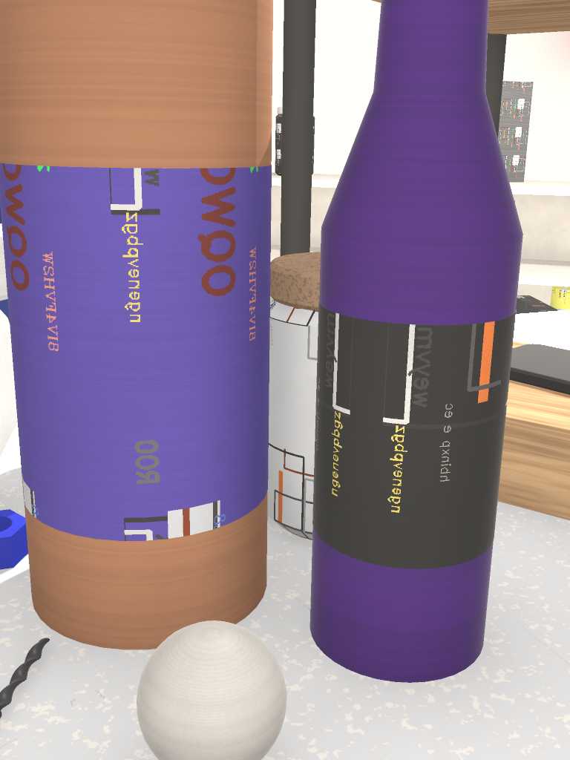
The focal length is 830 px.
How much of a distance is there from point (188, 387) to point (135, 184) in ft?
0.20

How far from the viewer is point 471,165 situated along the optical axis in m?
0.23

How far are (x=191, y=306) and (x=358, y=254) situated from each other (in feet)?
0.17

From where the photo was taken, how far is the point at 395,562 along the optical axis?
0.25m

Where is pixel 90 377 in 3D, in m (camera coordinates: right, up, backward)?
(-0.058, 0.001, -0.249)

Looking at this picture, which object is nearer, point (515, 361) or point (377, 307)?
point (377, 307)

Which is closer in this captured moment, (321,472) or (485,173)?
(485,173)

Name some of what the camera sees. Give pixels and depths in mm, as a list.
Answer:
- ball (211, 695): 203 mm

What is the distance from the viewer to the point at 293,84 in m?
0.40

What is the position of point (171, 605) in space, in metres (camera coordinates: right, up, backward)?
(-0.037, -0.074, -0.273)

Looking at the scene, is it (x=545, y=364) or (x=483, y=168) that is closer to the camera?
(x=483, y=168)

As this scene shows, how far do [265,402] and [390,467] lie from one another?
61mm

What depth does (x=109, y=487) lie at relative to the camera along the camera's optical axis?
0.849 feet

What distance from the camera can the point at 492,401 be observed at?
24.3 cm

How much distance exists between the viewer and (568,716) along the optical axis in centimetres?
24.7

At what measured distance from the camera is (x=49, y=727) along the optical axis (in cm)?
23.9

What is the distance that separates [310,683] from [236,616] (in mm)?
41

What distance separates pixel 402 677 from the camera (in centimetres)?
26.0
